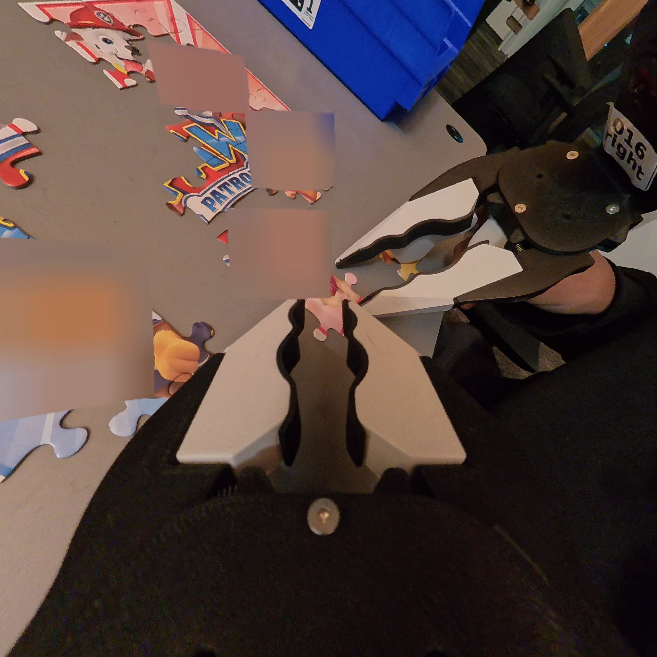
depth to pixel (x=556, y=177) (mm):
159
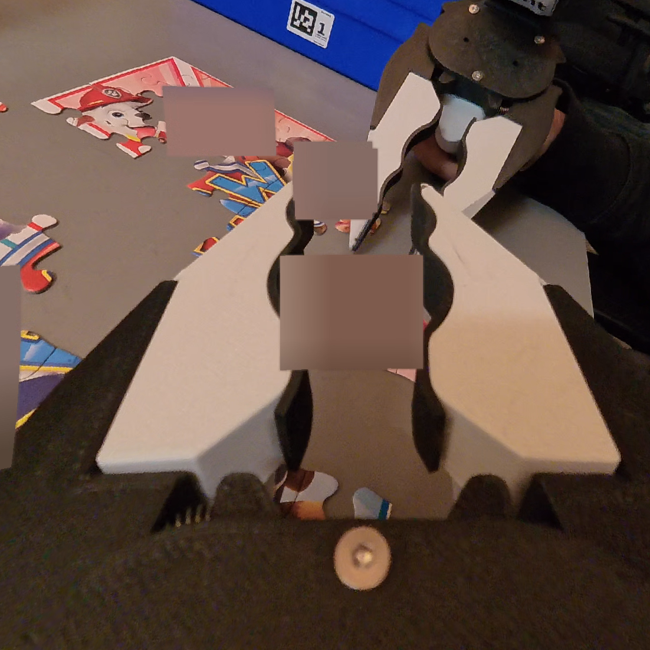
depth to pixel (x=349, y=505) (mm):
180
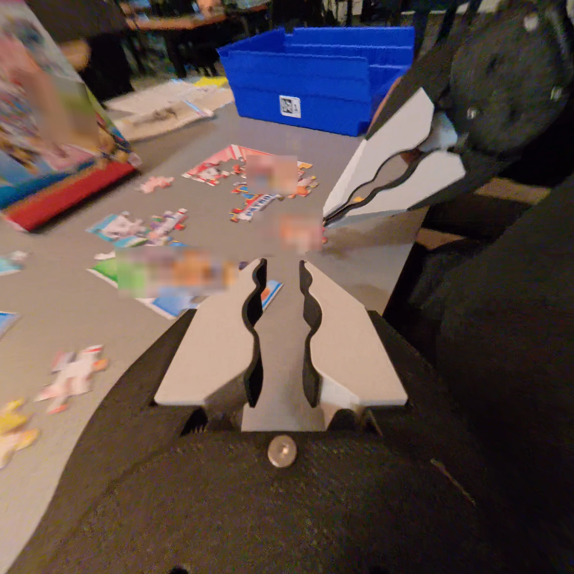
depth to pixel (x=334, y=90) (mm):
374
